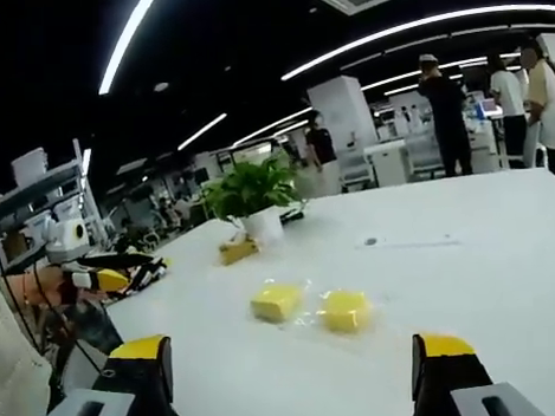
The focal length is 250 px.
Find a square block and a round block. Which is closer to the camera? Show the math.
Square block: at (277, 303), depth ≈ 46.2 cm
Round block: at (346, 310), depth ≈ 37.6 cm
Depths: 37.6 < 46.2
Closer: round block
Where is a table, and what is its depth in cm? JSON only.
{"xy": [479, 270], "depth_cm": 36.8}
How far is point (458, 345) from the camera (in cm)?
7.2
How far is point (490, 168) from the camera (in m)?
2.282
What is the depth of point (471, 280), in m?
0.355
